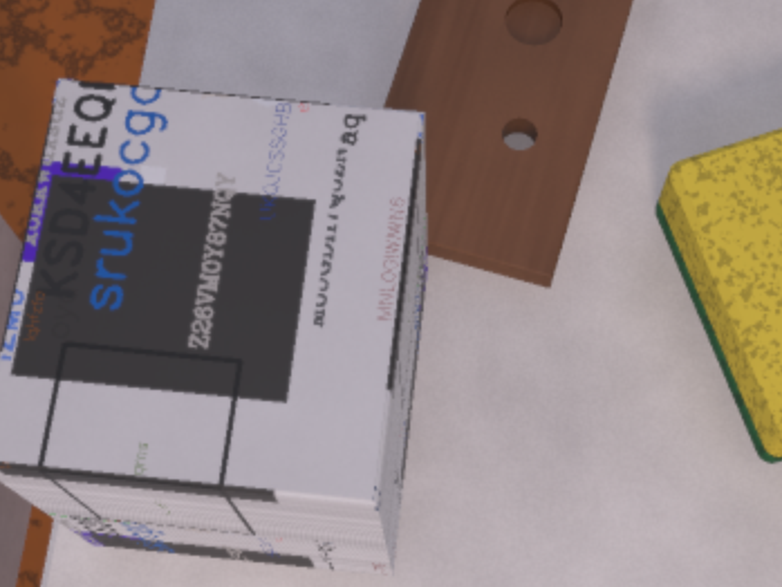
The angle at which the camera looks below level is 70 degrees.
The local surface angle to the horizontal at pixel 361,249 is 0 degrees.
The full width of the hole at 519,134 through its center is 0.01 m.
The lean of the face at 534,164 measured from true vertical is 90 degrees.
